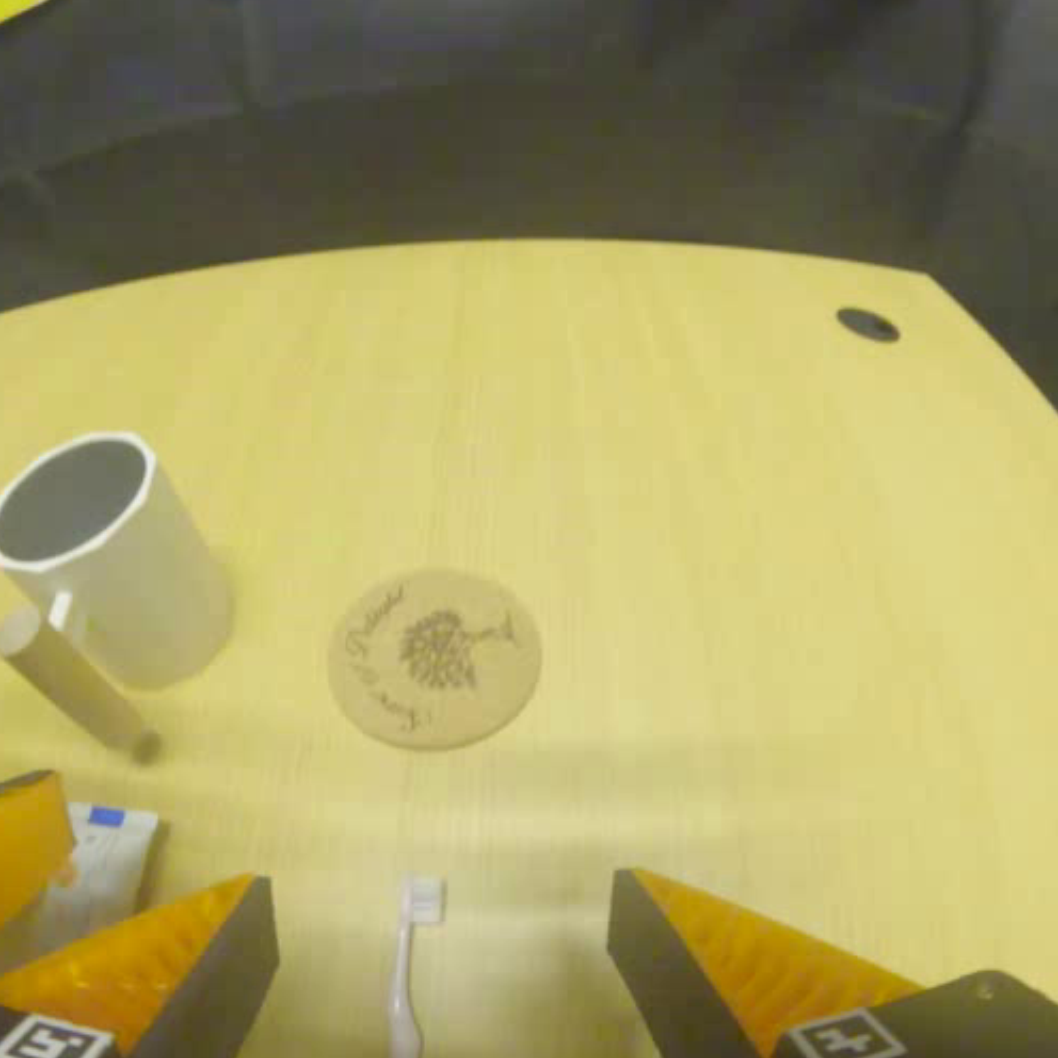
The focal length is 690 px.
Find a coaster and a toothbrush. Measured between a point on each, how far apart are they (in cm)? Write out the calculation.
Coaster: pixel (434, 658), depth ≈ 29.9 cm
Toothbrush: pixel (423, 896), depth ≈ 23.4 cm
Offset in the image plane ≈ 9.7 cm
Depth offset = 29.9 - 23.4 = 6.5 cm
Distance = sqrt(offset in the image plane^2 + depth offset^2) = sqrt(9.7^2 + 6.5^2) = 11.7 cm
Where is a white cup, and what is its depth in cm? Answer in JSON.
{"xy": [150, 566], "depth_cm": 24.9}
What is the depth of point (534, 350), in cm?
44.2
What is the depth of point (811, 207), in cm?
45.0
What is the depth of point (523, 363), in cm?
43.5
